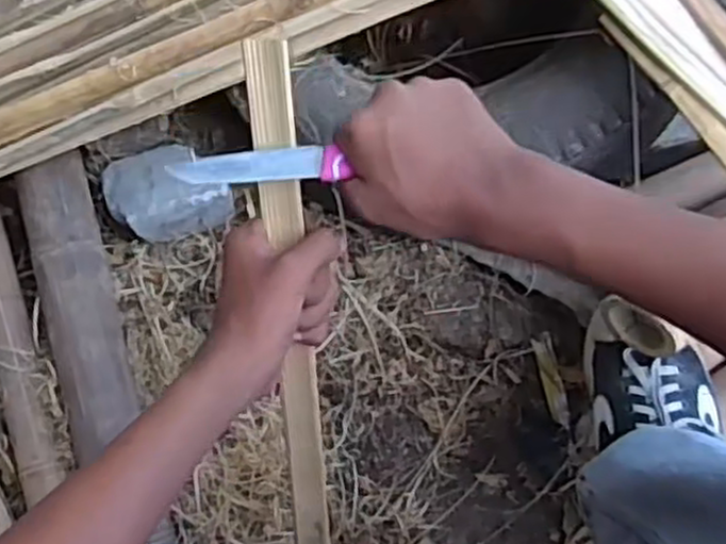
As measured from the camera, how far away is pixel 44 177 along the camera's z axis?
0.863 meters

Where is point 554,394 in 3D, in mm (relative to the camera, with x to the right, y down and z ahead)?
(211, 142, 904)

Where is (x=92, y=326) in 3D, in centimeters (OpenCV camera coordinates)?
(-29.5, 6.1, 82.7)

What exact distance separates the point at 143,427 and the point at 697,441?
39.9 centimetres

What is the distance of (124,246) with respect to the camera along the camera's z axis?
0.923 m

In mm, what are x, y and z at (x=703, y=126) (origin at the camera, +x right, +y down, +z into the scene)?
(274, -115, 690)

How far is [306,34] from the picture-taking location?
32.41 inches

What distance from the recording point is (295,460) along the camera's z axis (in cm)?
53.0

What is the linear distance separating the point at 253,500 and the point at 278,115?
0.471 metres

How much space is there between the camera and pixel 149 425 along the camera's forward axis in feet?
1.300

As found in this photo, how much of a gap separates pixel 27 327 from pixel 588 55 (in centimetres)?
64.6

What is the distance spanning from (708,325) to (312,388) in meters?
0.236

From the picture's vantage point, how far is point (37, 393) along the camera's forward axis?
81.5 cm

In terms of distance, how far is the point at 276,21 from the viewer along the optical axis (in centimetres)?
80.3

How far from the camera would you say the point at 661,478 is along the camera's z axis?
0.555 meters

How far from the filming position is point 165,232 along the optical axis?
0.920 metres
